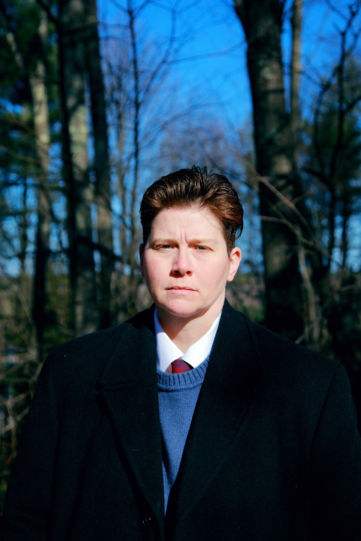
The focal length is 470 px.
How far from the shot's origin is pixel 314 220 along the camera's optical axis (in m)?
4.41

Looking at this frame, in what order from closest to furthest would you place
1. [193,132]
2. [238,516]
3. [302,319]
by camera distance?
[238,516] → [302,319] → [193,132]

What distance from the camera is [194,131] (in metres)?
5.80

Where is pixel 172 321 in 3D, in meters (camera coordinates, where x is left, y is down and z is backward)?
(0.03, 0.19, -1.71)

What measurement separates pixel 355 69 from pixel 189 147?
8.56ft

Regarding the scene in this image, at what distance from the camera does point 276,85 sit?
12.7ft

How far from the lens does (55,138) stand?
1410 cm

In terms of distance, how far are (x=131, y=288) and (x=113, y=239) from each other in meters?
0.80

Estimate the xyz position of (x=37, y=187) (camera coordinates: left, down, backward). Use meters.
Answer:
(1.68, -0.97, -5.46)

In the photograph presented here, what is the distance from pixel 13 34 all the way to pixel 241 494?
5.18 m

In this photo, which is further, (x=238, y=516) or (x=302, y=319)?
(x=302, y=319)

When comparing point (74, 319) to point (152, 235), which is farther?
point (74, 319)

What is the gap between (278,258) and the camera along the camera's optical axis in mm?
3793

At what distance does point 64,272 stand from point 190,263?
820 centimetres

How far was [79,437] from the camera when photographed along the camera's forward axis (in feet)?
5.47

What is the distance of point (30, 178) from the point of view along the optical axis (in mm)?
4832

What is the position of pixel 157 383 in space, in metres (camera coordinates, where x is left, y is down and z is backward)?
(0.08, 0.41, -1.71)

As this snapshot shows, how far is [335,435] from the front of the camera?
1.59 metres

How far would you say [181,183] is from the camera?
162cm

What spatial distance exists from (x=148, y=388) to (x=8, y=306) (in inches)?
380

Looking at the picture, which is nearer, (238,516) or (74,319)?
(238,516)

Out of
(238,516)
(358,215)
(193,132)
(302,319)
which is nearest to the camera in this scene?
(238,516)

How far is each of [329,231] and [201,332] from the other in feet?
9.44
